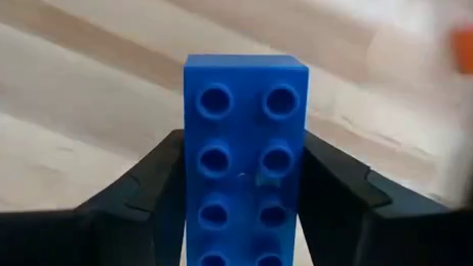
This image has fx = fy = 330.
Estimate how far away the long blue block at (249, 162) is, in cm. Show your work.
Physical size ≈ 3.0 cm
Edges: (185, 162), (300, 162)
Apparent size = 300 − 185 = 115 px
Depth = focal length × physical size ÷ apparent size = 330 × 3.0 ÷ 115 = 8.6 cm
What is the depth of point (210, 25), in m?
0.18
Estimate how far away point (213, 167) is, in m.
0.09
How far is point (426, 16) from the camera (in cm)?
20.5
